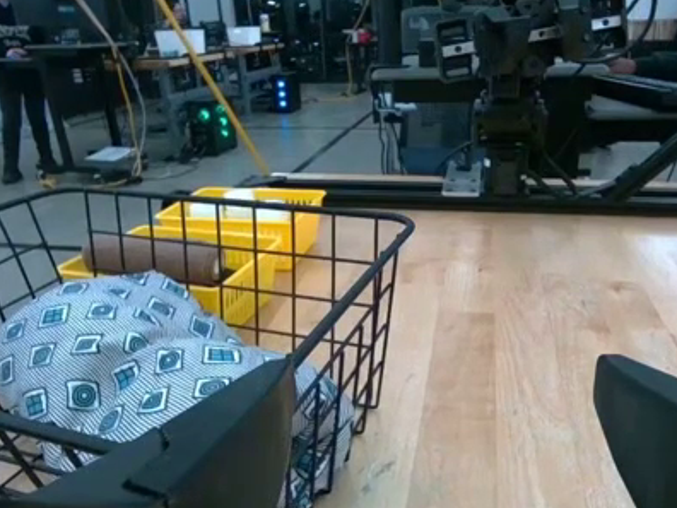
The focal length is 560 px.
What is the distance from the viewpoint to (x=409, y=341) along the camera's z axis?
45.0 centimetres

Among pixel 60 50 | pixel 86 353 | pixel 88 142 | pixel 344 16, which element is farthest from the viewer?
pixel 344 16

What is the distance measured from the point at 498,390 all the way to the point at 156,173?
14.216 feet

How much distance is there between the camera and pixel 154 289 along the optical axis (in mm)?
389

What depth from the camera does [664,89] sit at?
1.056 metres

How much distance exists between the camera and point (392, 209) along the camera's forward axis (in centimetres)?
76.9

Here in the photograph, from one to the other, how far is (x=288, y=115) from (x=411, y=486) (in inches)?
231.75

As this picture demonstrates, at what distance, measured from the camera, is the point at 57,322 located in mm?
346

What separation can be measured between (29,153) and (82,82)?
3.115ft

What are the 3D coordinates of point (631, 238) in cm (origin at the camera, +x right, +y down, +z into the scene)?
(34.8, -1.9, 62.4)

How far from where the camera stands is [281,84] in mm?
5993

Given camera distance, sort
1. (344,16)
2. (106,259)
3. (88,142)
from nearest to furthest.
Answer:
1. (106,259)
2. (88,142)
3. (344,16)

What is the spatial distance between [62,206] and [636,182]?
379.9 centimetres

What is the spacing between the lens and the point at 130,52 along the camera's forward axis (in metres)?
4.630

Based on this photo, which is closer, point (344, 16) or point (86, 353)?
point (86, 353)

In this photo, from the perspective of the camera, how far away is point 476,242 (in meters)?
0.642

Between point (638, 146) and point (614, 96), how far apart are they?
0.454 feet

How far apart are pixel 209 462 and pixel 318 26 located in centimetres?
629.0

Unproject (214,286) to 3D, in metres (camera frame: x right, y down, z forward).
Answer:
(-0.101, 0.028, 0.473)

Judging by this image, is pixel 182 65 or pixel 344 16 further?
pixel 344 16

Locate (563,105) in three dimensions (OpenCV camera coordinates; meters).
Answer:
(0.451, -0.298, 1.076)

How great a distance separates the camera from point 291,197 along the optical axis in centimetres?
65.2

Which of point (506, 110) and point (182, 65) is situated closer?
point (506, 110)
